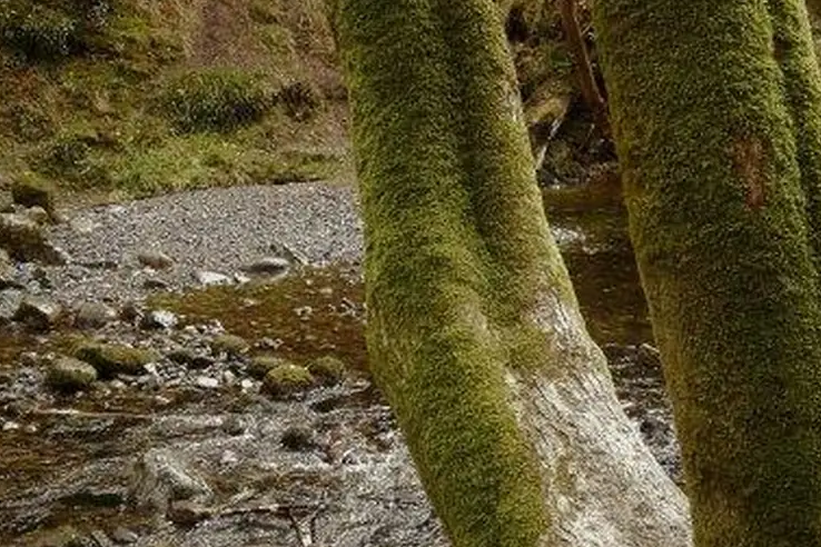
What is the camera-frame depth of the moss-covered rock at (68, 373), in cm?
746.1
